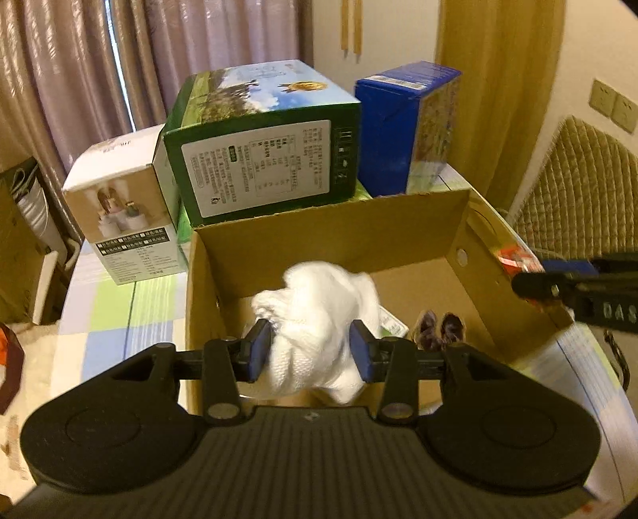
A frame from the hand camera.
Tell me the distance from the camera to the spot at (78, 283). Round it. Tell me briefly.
Depth: 15 inches.
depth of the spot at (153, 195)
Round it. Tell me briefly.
Close to 12 inches.
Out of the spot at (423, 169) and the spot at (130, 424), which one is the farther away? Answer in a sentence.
It's the spot at (423, 169).
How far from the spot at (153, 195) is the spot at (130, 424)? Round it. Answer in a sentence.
It's about 13 inches.
